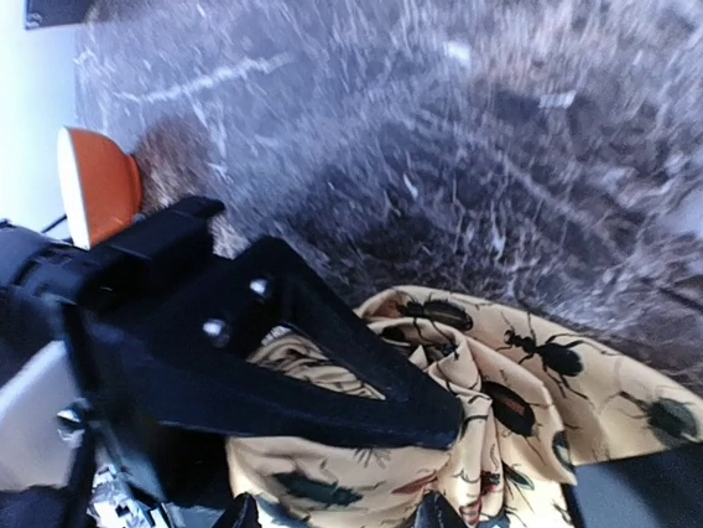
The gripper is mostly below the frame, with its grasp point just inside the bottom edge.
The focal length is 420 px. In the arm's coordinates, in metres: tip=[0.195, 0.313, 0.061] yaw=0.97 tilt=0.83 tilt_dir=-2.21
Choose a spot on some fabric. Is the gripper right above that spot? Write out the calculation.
Fabric: pixel (556, 403)
Where the gripper would land: (465, 414)
Offset right in the image ≈ 0.029 m
Offset up in the image ≈ 0.022 m
Image right, in the arm's axes = (cos(yaw), sin(yaw)) = (cos(0.97), sin(0.97)) = (0.565, 0.825)
Image up, in the arm's axes = (-sin(yaw), cos(yaw)) = (-0.825, 0.565)
Move = offset right * image right + offset up * image up = 0.029 * (0.565, 0.825) + 0.022 * (-0.825, 0.565) = (-0.002, 0.036) m
New position = tip + move = (0.195, 0.313) + (-0.002, 0.036) = (0.193, 0.349) m
Distance to move = sqrt((-0.002)^2 + 0.036^2) = 0.036 m
Lined up (within 0.02 m)? 0.036 >= 0.02, so no
